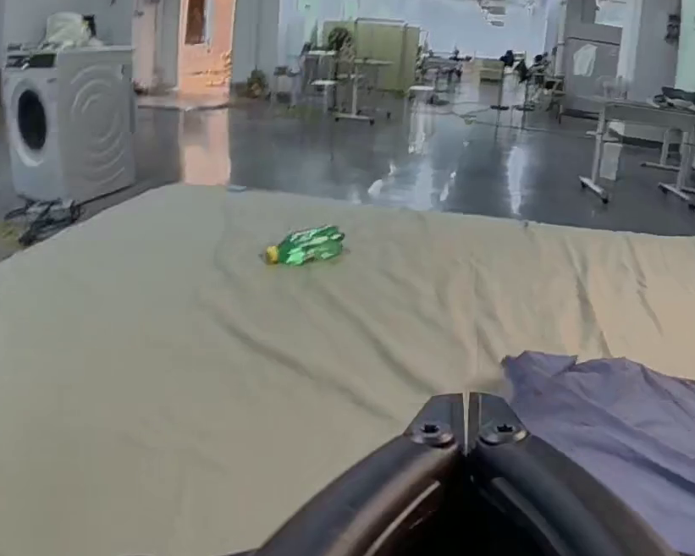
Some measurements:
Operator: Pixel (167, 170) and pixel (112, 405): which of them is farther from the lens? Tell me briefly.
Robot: Pixel (167, 170) is further.
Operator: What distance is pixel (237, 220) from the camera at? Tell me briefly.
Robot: About 115.5 cm from the camera.
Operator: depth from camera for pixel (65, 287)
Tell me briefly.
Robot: Somewhere near 80.3 cm.
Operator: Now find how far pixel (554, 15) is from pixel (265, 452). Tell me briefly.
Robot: It's about 805.7 cm.
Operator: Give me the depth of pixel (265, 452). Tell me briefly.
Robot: About 51.1 cm.
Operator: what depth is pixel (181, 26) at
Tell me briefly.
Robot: 699.7 cm from the camera.
